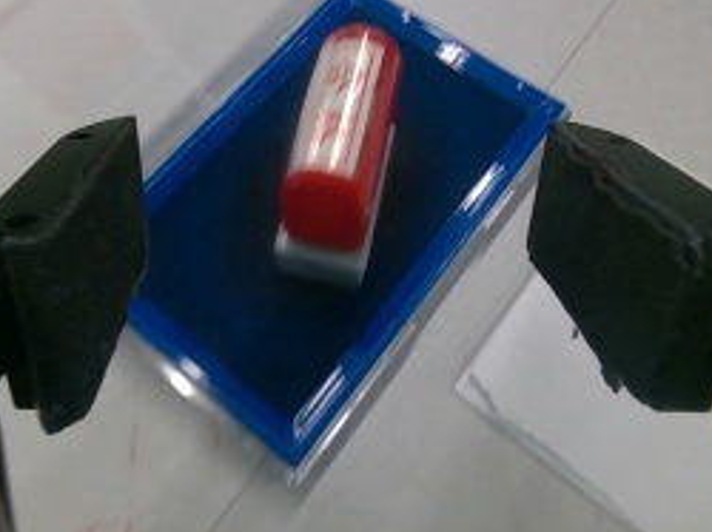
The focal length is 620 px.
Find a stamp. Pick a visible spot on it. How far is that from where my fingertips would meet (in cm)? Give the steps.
Where the fingertips would meet: pixel (326, 192), depth ≈ 10.8 cm
Stamp: pixel (343, 140), depth ≈ 13.2 cm
Forward = object depth - fingertip depth = 13.2 - 10.8 = 2.4 cm
Right of the fingertips ≈ 0.5 cm
Down from the fingertips ≈ -1.2 cm
Total distance = √(forward² + right² + down²) = √(2.4² + 0.5² + (-1.2)²) = 2.7 cm
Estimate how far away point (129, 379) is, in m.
0.172
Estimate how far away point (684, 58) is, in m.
0.214
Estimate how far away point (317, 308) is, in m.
0.165
